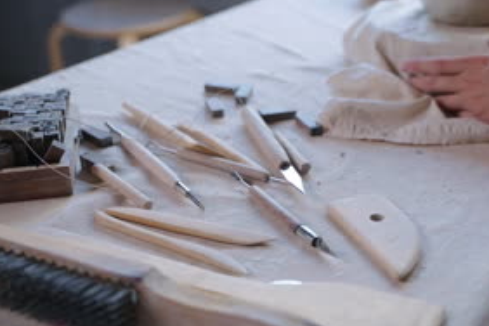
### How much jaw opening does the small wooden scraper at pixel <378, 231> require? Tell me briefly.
My estimate is 1.6 in.

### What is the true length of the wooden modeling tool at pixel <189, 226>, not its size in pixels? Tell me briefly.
Probably 5.1 in.

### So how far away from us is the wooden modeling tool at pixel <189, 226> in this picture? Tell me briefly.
Estimated at 32.4 in.

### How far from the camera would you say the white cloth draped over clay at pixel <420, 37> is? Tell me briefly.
Around 41.8 in.

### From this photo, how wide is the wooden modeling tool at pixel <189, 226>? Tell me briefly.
0.5 in, roughly.

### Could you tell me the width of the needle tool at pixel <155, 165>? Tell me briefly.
It measures about 0.5 in.

